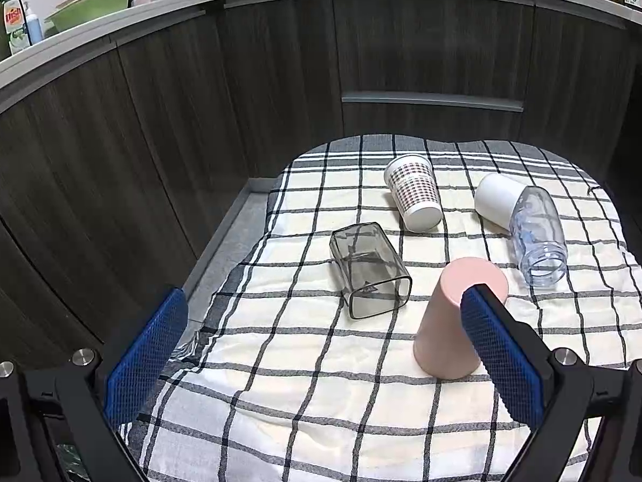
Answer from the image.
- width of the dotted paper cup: 6.3 centimeters
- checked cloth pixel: 328,393
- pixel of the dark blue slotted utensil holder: not in view
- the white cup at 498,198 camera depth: 40.0 centimeters
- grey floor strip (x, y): 241,226
